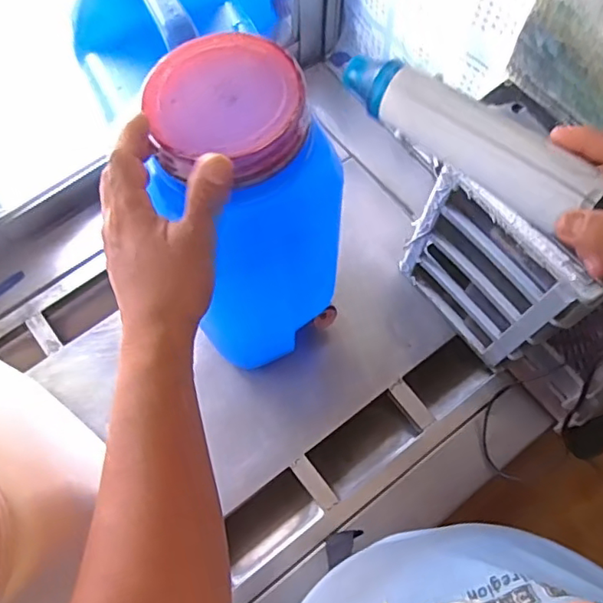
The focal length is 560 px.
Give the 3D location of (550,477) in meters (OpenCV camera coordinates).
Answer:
(0.611, 0.433, 1.311)

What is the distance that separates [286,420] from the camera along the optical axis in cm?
75.4

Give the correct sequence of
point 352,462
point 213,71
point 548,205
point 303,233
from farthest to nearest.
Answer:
point 352,462
point 303,233
point 213,71
point 548,205

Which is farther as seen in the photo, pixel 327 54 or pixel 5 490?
pixel 327 54

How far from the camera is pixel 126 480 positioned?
318 mm

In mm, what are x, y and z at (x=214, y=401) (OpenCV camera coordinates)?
(-117, 138, 756)

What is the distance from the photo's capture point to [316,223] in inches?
20.82

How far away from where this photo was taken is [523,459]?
131.9 cm

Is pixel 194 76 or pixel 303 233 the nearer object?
pixel 194 76

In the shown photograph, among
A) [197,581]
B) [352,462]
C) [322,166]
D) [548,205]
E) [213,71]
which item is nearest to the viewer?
[197,581]

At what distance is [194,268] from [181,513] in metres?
0.146

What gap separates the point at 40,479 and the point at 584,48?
63.3 cm

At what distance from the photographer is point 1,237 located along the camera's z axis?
2.758 ft

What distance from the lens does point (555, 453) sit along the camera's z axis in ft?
4.334

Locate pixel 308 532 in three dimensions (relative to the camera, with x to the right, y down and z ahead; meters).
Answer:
(0.010, 0.305, 0.706)

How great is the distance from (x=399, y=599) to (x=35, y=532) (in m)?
0.237

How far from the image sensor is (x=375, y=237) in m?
0.865

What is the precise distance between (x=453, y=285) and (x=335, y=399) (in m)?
0.226

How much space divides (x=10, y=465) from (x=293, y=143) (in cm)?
29.7

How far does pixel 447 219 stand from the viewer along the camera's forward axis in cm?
67.2

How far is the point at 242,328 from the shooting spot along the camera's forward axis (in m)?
0.667

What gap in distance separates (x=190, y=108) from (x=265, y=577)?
558 mm

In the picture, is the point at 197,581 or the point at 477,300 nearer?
the point at 197,581
